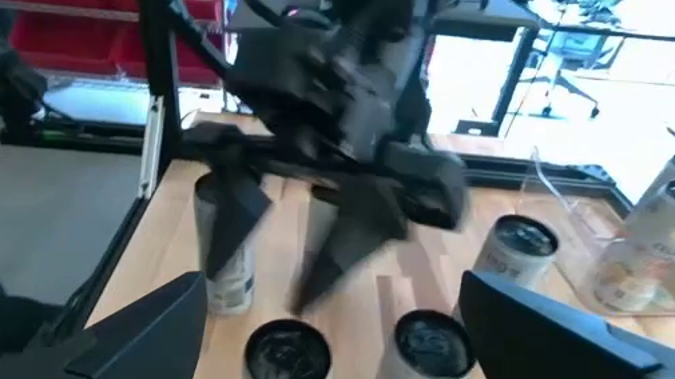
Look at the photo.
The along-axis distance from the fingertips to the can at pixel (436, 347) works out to 14 centimeters.
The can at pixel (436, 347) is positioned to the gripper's right.
